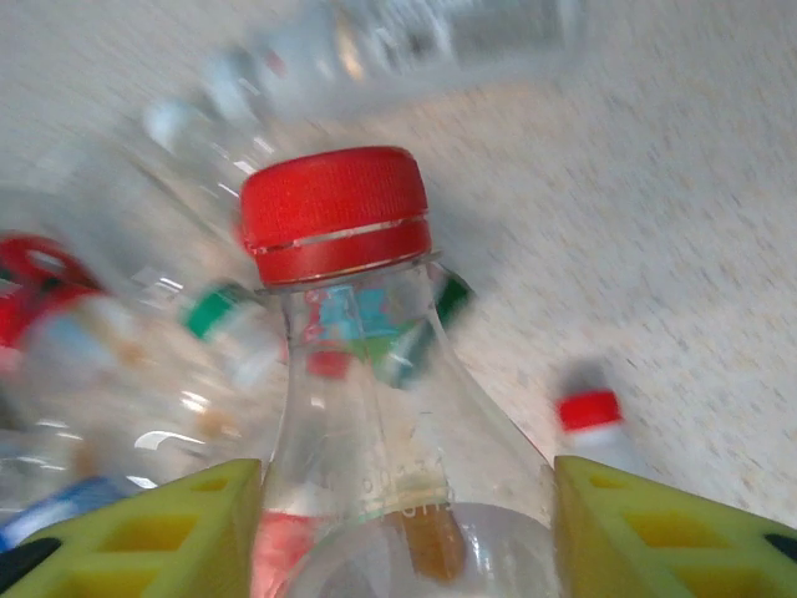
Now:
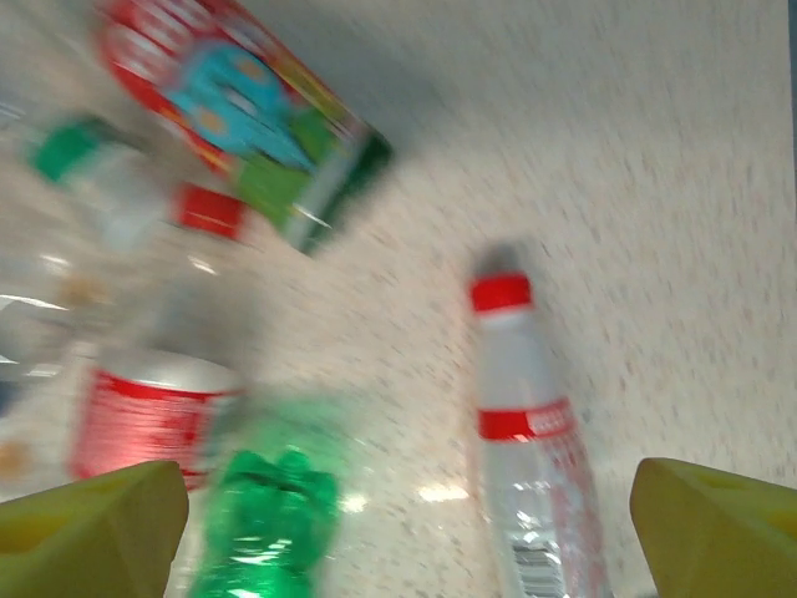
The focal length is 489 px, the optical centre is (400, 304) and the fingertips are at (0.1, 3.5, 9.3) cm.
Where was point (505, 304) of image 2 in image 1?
[594, 422]
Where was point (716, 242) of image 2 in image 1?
out of view
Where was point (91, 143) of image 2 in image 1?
[228, 305]
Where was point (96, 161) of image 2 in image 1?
[231, 318]
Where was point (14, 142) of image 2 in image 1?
[173, 307]
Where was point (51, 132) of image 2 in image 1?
[199, 298]
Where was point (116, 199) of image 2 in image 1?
[244, 348]
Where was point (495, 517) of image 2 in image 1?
out of view
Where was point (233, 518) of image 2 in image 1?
out of view
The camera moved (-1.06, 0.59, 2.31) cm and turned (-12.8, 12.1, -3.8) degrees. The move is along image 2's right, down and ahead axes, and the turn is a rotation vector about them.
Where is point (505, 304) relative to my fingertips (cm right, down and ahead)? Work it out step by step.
In image 1: (594, 422)
Lens distortion: small
With the camera's turn undone = (594, 422) rotated by (12.8, -12.1, 3.8) degrees = (474, 315)
Shift in x = 474 - 505 = -31 px
Pixels from centre = 474 - 400 = 74 px
Depth = (focal length × move right - pixels from centre × move ahead) / shift = (489 × (-1.06) - 74 × 2.31) / (-31) = (-518.34 - 170.94) / (-31) = -689.28 / (-31) = 22.2 cm
Right of the camera = (x - centre x) × depth / focal length = (505 - 400) × 22.2 / 489 = 4.8 cm
Down from the camera = (y - centre y) × depth / focal length = (304 - 304) × 22.2 / 489 = 0.0 cm
Offset = (right, down, depth) - fingertips = (4.8, 0.0, 22.2) - (0.1, 3.5, 9.3) = (4.7, -3.5, 12.9) cm
Between the fingers? no
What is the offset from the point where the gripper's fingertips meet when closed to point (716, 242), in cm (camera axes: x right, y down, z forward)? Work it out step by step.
In image 1: out of view, so can't triangulate
Depth ≈ 26.4 cm
Right of the camera ≈ 17.3 cm
Down from the camera ≈ -3.4 cm
Offset = (right, down, depth) - fingertips = (17.3, -3.4, 26.4) - (0.1, 3.5, 9.3) = (17.2, -6.9, 17.1) cm
Between the fingers? no
